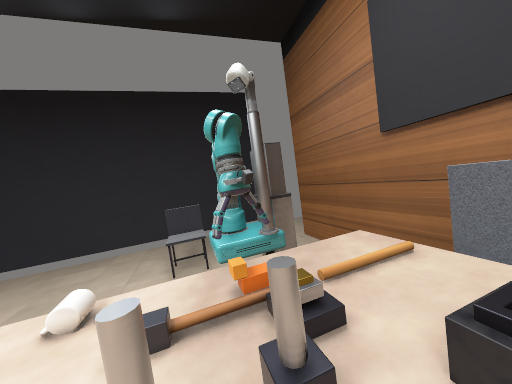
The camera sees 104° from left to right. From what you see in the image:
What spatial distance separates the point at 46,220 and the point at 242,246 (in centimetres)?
494.7

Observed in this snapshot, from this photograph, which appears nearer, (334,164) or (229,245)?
(229,245)

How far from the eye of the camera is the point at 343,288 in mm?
508

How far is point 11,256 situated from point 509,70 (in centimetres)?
661.8

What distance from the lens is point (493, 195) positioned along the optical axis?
918 mm

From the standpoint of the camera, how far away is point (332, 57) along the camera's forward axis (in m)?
2.27

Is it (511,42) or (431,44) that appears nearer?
(511,42)

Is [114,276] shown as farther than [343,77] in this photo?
Yes

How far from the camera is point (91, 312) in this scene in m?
0.56

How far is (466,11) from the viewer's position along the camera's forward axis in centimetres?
119.8

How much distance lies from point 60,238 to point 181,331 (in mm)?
5023

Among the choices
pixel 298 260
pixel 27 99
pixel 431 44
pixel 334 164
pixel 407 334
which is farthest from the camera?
pixel 27 99

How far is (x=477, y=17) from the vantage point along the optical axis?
1.16 metres

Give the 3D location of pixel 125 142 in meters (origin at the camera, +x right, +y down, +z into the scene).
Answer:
(-2.742, -1.040, 4.198)

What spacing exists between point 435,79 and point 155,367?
2070 mm

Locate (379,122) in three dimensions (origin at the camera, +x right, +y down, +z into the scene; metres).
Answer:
(1.123, -0.632, 1.817)

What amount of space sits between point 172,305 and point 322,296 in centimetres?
39.4

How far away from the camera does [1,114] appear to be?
3576mm

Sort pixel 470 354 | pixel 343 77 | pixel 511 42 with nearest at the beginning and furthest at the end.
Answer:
1. pixel 470 354
2. pixel 511 42
3. pixel 343 77

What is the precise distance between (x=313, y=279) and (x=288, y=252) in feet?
1.29

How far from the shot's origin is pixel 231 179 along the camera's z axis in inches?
16.78

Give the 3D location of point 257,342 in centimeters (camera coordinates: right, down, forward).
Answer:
(0.3, 28.3, 37.6)

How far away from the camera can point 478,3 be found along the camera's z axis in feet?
3.77
